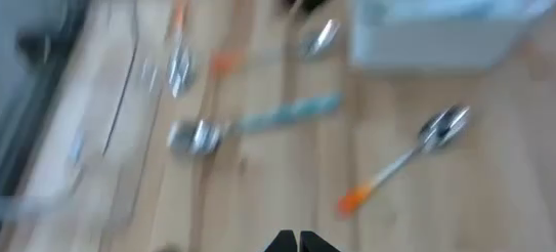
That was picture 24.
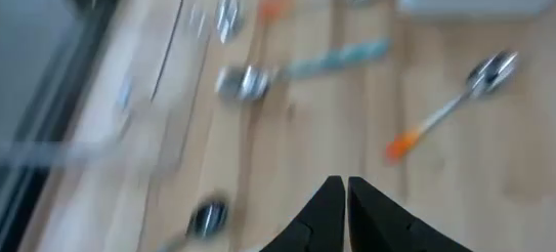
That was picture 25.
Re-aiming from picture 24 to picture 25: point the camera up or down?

Down.

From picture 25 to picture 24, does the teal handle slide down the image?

Yes.

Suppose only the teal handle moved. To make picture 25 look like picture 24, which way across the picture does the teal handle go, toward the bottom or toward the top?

Toward the bottom.

